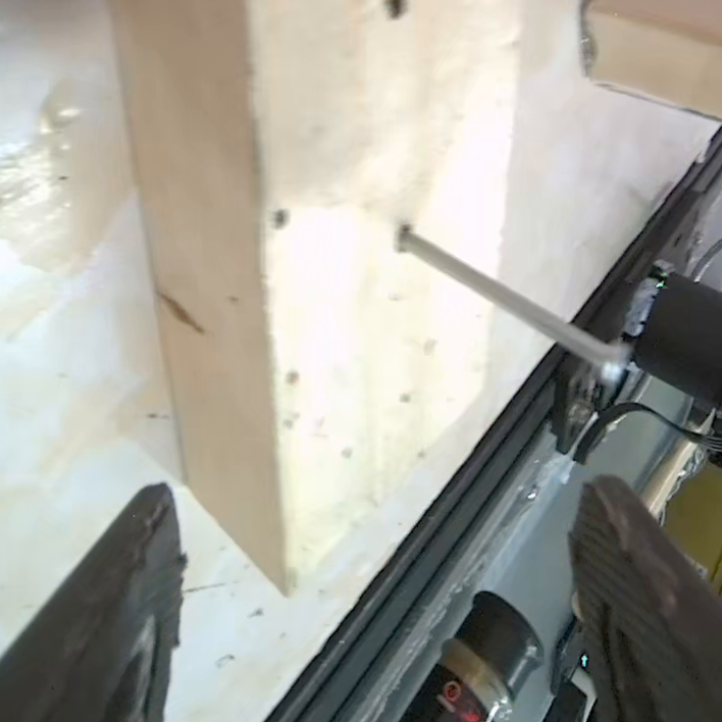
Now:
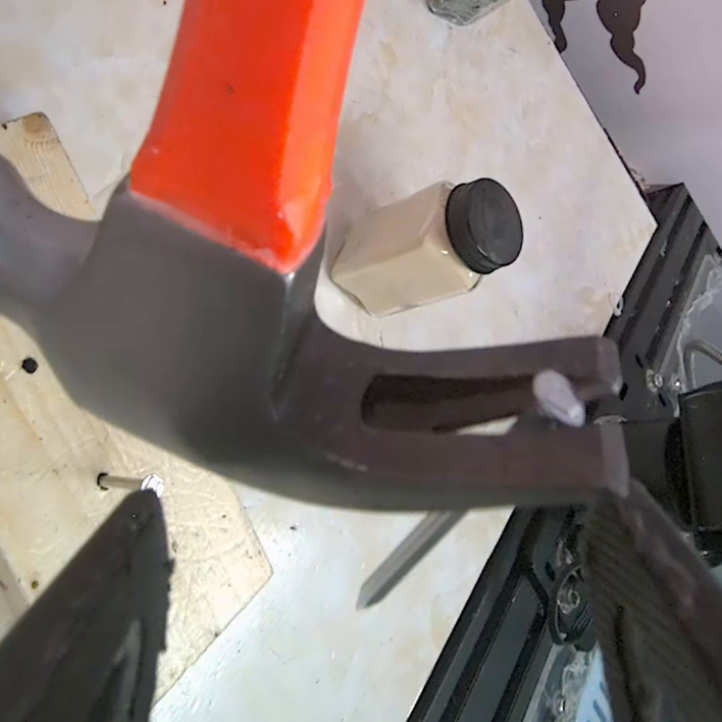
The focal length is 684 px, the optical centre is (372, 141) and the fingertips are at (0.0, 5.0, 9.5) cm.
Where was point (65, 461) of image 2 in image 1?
[380, 194]
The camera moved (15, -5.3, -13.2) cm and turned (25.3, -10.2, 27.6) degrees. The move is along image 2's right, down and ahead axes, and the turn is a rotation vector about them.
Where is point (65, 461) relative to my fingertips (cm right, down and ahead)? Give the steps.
In image 1: (380, 194)
Lens distortion: small
With the camera's turn undone = (380, 194) rotated by (-25.3, 10.2, -27.6) degrees = (619, 479)
Disparity in x = 619 - 65 = 554 px
Pixels from centre = 619 - 372 = 247 px
Depth = (focal length · move right - pixels from centre · move ahead) / disparity = (684 · 15 - 247 · (-13.2)) / 554 = (10260 - (-3260.4)) / 554 = 13520.4 / 554 = 24.4 cm
Right of the camera ≈ -11.0 cm
Down from the camera ≈ 10.8 cm
From the fingertips = (right, down, depth) - fingertips = (-11.0, 10.8, 24.4) - (0.0, 5.0, 9.5) = (-11.0, 5.8, 14.9) cm
Between the fingers? no
